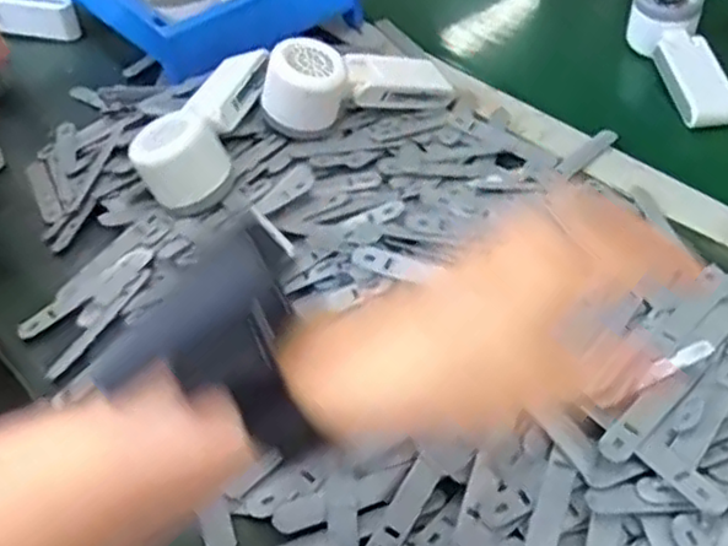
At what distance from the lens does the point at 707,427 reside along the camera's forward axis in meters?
0.387

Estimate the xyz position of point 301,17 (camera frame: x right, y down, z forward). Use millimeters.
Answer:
(-60, -244, 766)

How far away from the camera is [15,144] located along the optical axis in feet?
2.596

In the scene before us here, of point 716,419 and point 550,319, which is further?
point 716,419

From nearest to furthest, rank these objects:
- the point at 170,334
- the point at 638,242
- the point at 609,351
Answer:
the point at 170,334
the point at 609,351
the point at 638,242

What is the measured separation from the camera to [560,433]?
40.0 cm

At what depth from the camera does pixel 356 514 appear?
16.08 inches

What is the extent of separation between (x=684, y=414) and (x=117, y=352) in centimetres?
27.9

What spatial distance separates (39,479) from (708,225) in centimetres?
45.9

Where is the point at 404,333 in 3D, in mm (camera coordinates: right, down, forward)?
(14, 21, 274)

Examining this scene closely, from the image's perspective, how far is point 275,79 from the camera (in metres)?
0.587

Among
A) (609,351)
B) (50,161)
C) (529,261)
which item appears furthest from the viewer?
(50,161)

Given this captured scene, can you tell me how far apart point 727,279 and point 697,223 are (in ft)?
0.216

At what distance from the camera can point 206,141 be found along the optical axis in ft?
1.810

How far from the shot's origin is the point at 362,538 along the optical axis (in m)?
0.401

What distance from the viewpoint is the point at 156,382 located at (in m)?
0.265

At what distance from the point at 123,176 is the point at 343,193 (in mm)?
177

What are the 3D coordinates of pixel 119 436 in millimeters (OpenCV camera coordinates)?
(-84, 56, 277)

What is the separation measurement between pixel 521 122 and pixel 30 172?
418mm

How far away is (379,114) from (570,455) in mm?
357

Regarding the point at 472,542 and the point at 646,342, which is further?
the point at 646,342

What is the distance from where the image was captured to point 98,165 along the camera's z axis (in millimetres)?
643

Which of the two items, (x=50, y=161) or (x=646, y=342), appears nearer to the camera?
(x=646, y=342)
